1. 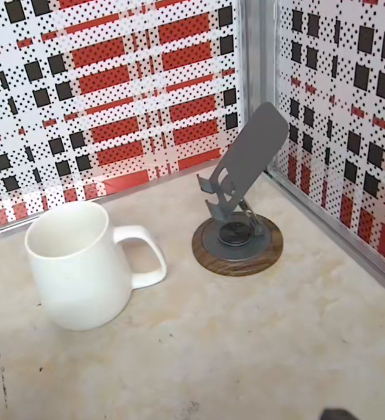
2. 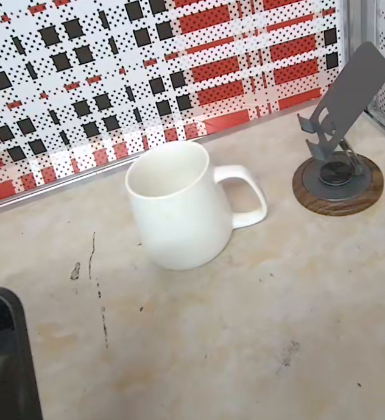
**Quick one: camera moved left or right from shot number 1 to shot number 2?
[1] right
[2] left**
[2]

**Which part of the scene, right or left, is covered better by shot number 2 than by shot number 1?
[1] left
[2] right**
[1]

